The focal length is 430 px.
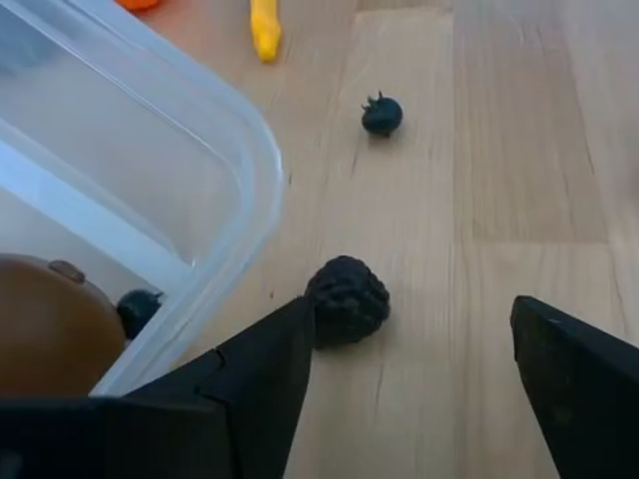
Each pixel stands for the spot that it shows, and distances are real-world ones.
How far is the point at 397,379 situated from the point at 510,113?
0.359 ft

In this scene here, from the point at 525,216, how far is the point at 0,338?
5.64 inches

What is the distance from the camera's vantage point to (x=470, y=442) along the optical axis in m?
0.106

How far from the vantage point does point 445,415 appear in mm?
110

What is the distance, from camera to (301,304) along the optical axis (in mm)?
104

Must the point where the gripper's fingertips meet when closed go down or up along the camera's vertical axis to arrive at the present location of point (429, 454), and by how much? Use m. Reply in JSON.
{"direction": "down", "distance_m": 0.035}

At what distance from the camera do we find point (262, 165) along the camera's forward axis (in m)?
0.168

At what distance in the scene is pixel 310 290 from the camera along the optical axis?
12.5cm

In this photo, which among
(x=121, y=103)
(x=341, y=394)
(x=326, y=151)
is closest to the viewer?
(x=341, y=394)

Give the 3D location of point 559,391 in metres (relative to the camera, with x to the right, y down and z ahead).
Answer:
(0.044, 0.028, 0.075)

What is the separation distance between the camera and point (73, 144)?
187mm

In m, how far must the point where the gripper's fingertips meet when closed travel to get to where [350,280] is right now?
0.021

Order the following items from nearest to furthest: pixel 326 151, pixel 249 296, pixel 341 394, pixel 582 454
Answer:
pixel 582 454, pixel 341 394, pixel 249 296, pixel 326 151

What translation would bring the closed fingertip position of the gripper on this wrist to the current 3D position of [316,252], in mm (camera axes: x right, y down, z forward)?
(-22, -16, 38)

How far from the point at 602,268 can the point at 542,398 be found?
0.061m

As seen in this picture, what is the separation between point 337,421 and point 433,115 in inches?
4.64

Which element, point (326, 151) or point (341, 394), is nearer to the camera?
point (341, 394)

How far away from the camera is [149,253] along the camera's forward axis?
15.4cm

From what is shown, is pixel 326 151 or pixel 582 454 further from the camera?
pixel 326 151

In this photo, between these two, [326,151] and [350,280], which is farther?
[326,151]

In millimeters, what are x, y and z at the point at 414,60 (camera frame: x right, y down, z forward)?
(42, -79, 186)

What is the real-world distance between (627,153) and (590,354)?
0.351 feet

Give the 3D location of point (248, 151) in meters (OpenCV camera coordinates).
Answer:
(-0.027, -0.034, 0.172)

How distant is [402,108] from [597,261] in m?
0.093

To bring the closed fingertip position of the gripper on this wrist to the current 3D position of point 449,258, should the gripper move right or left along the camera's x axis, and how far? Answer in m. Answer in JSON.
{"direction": "right", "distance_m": 0.020}

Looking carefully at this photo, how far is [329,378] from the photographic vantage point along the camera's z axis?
123 mm

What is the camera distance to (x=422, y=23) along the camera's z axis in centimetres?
19.9
